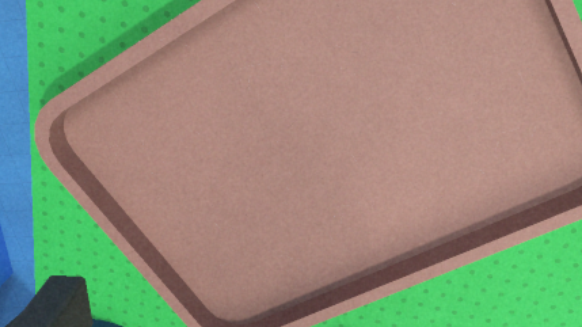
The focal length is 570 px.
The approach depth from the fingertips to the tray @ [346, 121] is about 180 mm.
